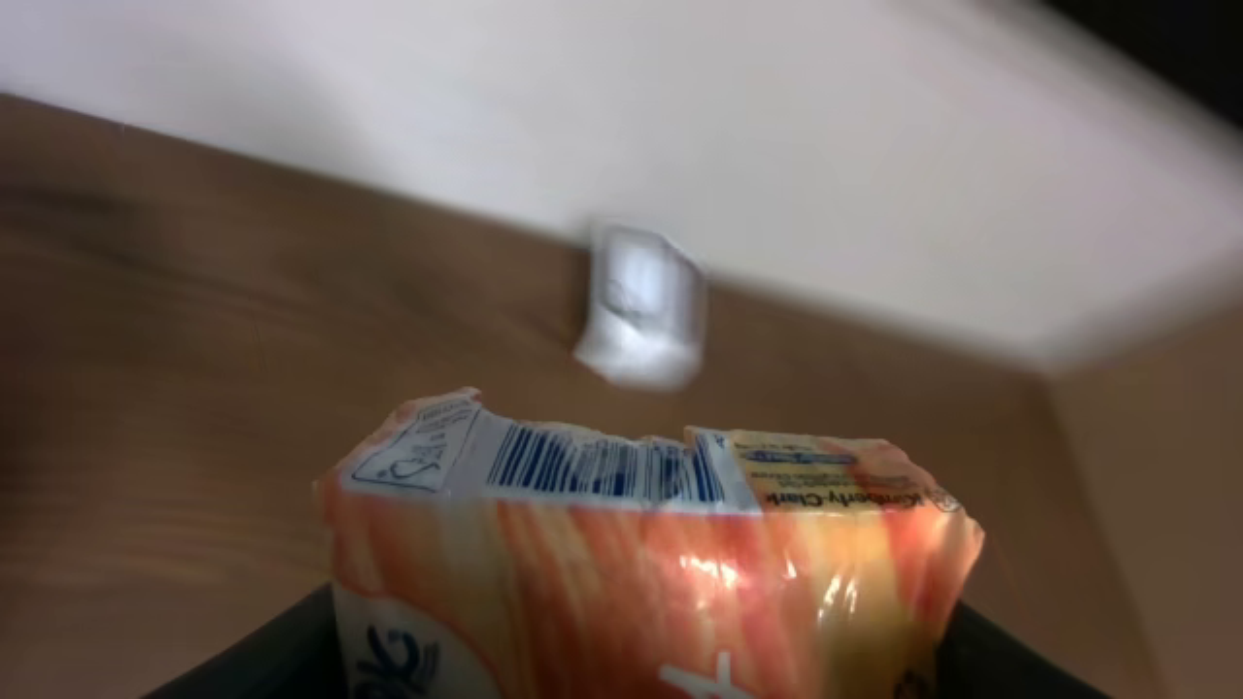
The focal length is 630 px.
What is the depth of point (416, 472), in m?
0.067
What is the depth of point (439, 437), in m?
0.074
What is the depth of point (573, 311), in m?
0.633
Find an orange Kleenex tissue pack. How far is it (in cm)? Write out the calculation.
Position in the image: (571, 562)
Edges: (331, 544), (979, 544)
Span in pixels = 979 − 331 = 648 px
Actual span ≈ 6.8 cm
Depth = focal length × actual span ÷ span in pixels = 630 × 6.8 ÷ 648 = 6.6 cm
